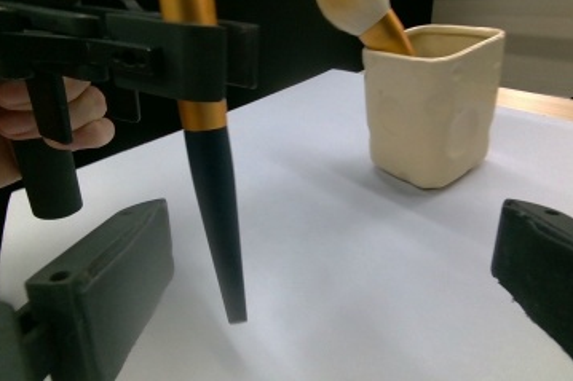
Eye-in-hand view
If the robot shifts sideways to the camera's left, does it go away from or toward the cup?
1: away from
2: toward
1
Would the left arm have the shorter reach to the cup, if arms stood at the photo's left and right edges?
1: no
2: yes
1
